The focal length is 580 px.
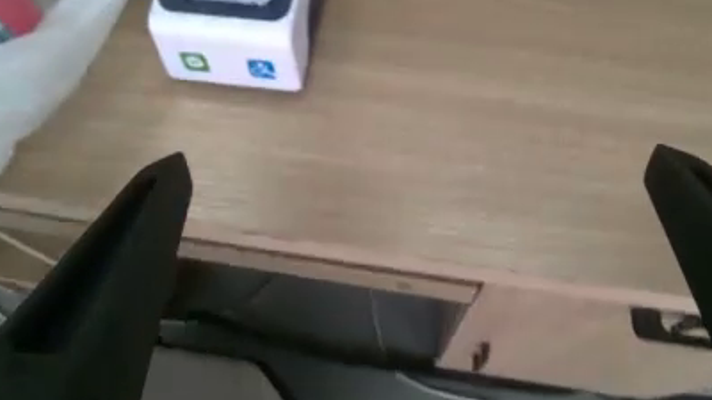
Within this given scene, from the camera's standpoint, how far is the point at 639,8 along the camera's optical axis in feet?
1.27

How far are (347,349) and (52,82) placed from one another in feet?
2.23

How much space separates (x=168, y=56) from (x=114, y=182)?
82mm

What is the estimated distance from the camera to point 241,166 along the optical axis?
13.64 inches

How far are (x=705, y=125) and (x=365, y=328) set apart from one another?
0.68 metres

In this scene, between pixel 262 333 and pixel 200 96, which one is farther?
pixel 262 333

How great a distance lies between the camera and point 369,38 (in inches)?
14.96

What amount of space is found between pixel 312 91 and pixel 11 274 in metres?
0.83

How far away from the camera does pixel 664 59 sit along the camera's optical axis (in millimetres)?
371

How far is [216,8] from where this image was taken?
32.7 centimetres

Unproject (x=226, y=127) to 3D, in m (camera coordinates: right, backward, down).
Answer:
(-0.078, -0.357, -0.044)

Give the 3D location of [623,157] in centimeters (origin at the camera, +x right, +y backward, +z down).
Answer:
(16.1, -34.6, -2.6)

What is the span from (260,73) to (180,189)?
24.7 cm

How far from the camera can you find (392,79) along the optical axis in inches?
14.47

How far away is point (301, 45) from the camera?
0.35 meters

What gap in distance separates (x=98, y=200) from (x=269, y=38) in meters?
0.14

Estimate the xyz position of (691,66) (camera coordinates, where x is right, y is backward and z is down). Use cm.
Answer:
(21.6, -36.9, -8.6)

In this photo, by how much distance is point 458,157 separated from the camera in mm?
347

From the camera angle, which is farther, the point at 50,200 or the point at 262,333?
the point at 262,333

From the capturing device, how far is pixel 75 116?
14.19 inches

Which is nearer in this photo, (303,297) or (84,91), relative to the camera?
(84,91)
